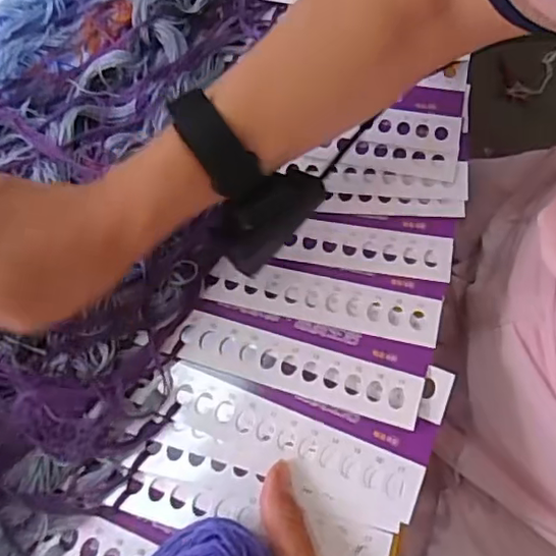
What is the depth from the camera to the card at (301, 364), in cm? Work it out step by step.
Opposite edges: (180, 333), (420, 407)
Actual size across the view ≈ 15.3 cm
Size in the image = sqrt((420 - 180)^2 + (407 - 333)^2) = 251 px
Focal length ≈ 610 px
Depth = focal length * actual size / size in the image = 610 * 15.3 / 251 = 37.2 cm
